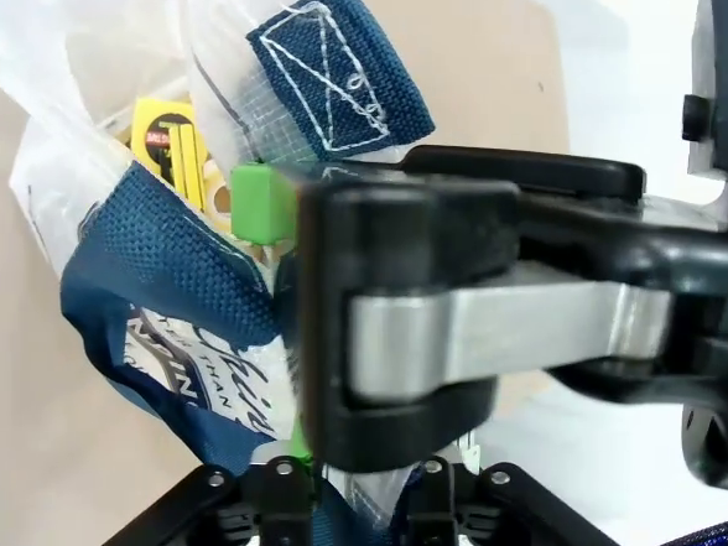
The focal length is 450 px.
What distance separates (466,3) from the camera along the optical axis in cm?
46.2

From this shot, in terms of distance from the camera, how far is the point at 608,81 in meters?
0.635

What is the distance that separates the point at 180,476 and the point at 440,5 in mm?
560

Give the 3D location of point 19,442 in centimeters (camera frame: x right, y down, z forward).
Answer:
(-29.2, 14.1, 27.8)

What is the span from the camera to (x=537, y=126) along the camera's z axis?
566 millimetres

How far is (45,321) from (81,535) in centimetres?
21.4

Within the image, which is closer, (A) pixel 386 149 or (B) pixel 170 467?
(A) pixel 386 149

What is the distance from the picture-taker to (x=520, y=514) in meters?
0.083

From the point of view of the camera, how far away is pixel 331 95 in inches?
3.87

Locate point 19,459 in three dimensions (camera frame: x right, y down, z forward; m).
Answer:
(-0.297, 0.158, 0.279)

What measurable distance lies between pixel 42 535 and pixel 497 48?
29.04 inches

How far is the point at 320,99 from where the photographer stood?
0.327 feet

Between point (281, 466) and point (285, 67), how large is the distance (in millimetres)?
96

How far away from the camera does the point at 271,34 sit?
0.095m

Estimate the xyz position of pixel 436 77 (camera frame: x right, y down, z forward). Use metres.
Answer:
(0.078, -0.214, 0.456)

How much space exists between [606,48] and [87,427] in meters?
0.886

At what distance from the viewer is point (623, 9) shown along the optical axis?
1.907ft

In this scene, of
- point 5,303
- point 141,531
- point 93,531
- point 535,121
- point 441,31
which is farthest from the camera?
point 535,121

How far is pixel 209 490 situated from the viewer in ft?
0.290

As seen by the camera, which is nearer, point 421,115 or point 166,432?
point 421,115

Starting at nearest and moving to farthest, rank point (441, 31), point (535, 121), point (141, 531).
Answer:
point (141, 531)
point (441, 31)
point (535, 121)

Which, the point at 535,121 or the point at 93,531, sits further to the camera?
the point at 535,121
